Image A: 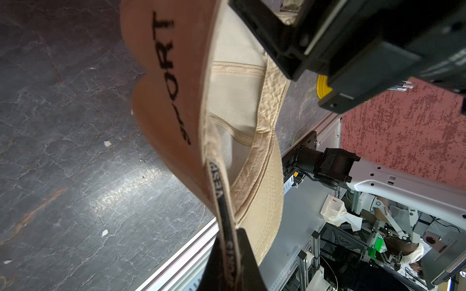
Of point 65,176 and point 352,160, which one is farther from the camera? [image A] point 352,160
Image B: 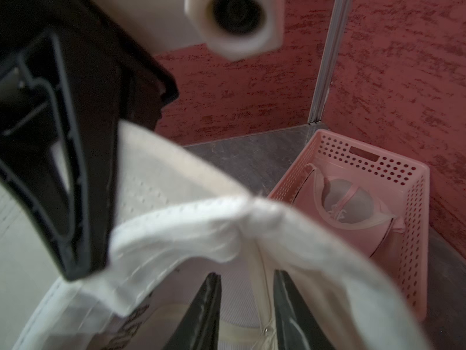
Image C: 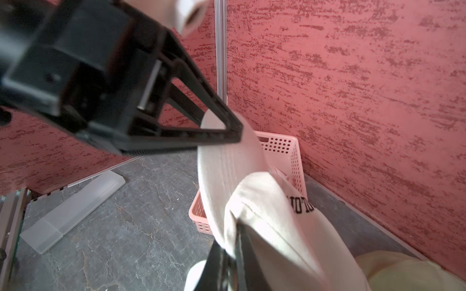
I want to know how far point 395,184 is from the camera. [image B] 0.462 m
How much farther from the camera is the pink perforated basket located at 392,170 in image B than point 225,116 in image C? 0.328 m
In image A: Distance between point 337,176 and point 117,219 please 0.425 m
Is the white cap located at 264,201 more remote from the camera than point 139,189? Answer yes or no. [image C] no
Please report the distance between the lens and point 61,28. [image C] 0.071 m
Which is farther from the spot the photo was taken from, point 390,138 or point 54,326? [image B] point 390,138
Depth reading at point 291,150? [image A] 0.469 m
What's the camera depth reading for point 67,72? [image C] 0.072 m
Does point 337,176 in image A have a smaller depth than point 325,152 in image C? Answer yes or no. yes
